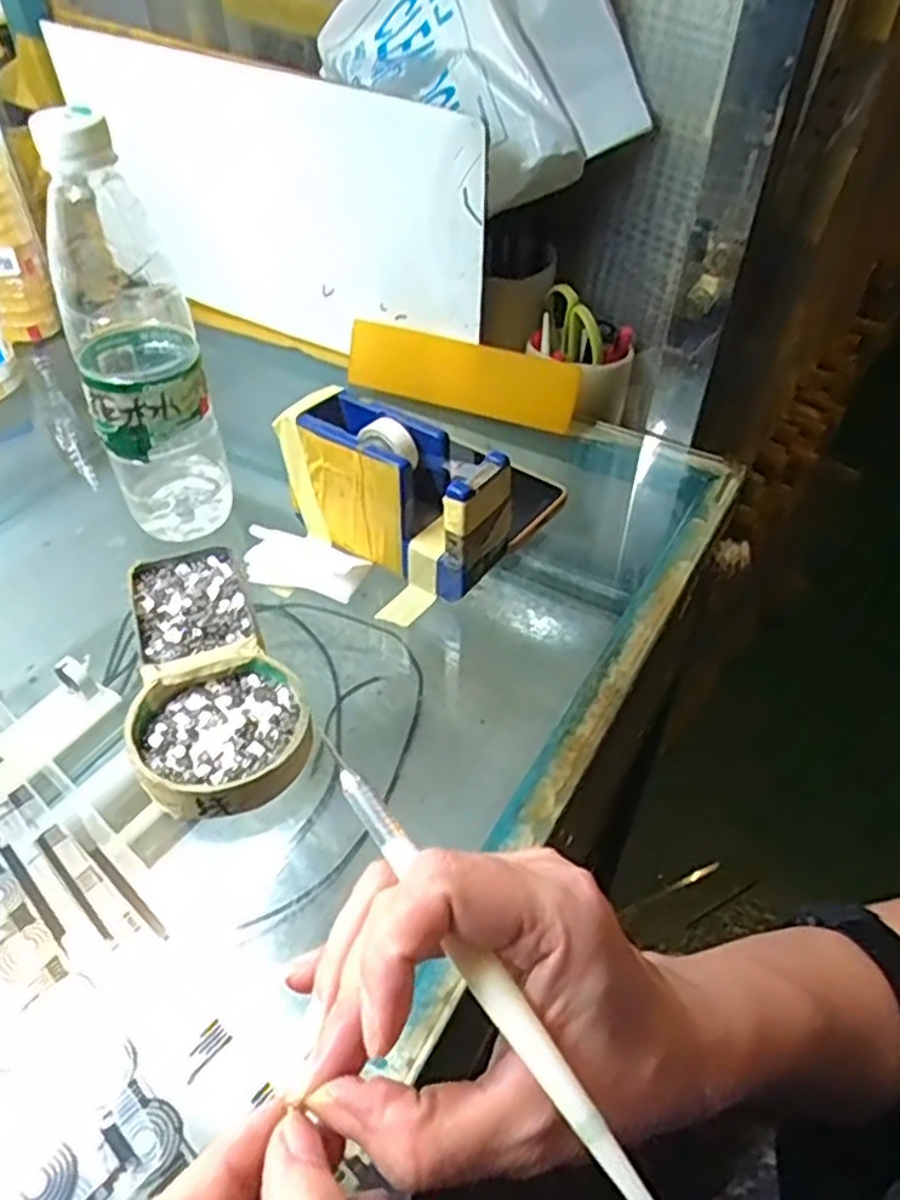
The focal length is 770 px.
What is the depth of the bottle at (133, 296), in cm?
41.9
